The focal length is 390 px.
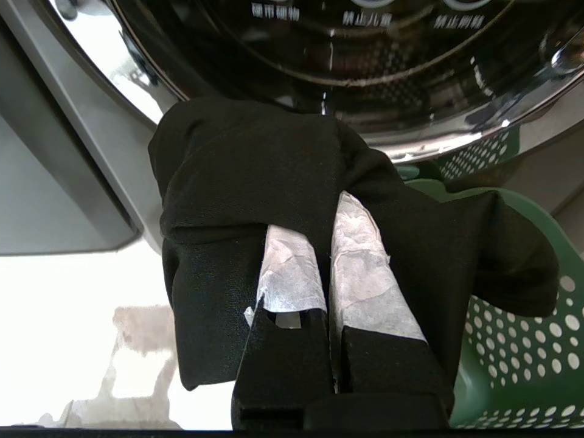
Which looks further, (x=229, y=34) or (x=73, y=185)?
(x=73, y=185)

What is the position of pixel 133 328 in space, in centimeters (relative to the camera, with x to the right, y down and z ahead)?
(-28.3, 19.6, 70.7)

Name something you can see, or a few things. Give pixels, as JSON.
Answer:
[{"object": "black garment", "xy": [259, 177]}]

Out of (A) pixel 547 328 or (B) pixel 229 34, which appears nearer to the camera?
(B) pixel 229 34

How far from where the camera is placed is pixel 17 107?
47.4 centimetres

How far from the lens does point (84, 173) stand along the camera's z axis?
1.961 ft

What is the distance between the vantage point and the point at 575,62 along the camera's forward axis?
34.3cm

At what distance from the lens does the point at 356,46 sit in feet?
1.139

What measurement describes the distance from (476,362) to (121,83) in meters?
0.662

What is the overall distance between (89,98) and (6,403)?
0.551 metres

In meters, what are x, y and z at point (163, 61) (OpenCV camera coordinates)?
(-0.116, -0.143, 0.360)

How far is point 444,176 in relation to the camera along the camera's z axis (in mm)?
458

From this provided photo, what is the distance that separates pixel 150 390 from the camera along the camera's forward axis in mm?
651

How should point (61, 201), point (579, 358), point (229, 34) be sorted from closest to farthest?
1. point (229, 34)
2. point (579, 358)
3. point (61, 201)

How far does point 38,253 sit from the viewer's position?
772mm

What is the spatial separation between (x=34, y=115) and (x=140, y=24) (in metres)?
0.254

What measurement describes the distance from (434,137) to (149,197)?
1.275ft

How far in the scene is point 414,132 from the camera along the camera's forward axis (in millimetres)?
418
